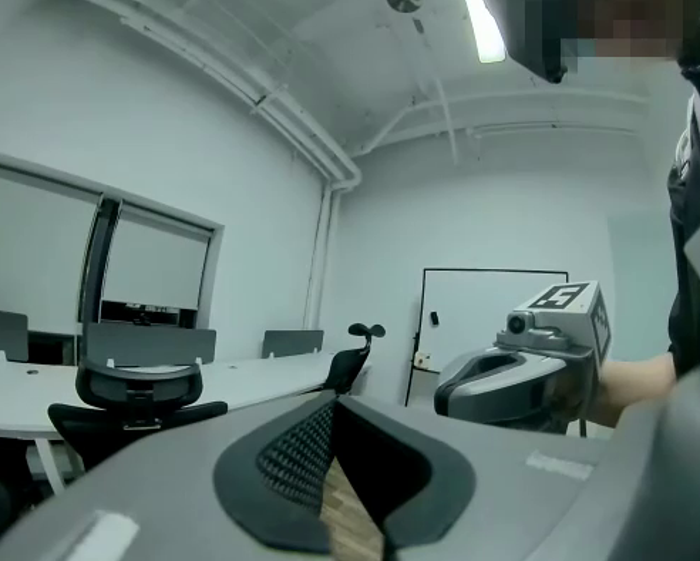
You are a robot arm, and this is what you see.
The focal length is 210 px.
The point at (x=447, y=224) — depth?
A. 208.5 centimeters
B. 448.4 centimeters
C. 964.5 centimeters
A.

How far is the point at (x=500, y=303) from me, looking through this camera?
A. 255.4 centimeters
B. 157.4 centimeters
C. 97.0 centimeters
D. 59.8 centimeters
B.

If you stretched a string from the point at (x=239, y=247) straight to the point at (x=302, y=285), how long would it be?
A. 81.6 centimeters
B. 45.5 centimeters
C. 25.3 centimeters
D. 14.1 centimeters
A.

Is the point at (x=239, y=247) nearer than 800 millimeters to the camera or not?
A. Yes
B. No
B.

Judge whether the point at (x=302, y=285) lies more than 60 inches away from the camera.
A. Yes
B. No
A.

